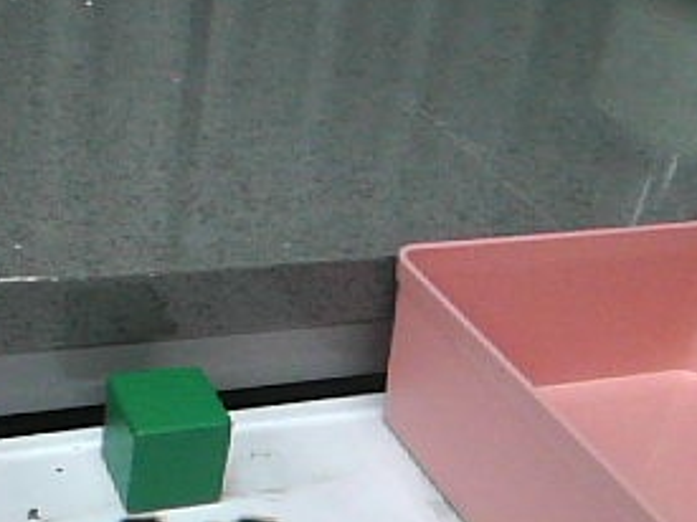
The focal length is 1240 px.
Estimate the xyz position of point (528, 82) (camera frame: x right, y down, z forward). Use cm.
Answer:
(13.0, -13.0, 94.2)

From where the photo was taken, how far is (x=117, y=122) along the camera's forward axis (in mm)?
747

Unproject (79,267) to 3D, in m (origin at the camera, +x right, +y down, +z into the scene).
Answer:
(-0.129, 0.003, 0.587)

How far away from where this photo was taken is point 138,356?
0.620 m

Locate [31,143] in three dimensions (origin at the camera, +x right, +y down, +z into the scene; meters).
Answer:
(-0.181, -0.068, 0.700)

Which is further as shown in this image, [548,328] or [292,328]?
[548,328]

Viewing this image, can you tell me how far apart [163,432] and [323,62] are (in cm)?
41.5

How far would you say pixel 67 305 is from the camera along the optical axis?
0.585 metres

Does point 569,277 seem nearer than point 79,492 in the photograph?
No

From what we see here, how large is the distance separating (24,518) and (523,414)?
0.232m

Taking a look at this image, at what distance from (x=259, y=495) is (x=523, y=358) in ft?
0.629

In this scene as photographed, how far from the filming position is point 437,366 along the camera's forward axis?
0.613m

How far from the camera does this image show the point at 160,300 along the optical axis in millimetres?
607

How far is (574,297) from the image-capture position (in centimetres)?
71.0

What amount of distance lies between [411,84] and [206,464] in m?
0.405

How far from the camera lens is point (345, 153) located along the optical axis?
0.769 meters

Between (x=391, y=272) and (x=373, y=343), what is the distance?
0.148 ft

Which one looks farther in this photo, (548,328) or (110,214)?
(548,328)

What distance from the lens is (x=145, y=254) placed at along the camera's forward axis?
0.611 m

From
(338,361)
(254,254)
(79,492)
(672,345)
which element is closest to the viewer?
(79,492)

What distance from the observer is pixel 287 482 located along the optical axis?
0.615 metres

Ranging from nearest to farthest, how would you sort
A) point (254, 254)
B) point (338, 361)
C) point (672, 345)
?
point (254, 254)
point (338, 361)
point (672, 345)

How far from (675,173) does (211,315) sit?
0.355m
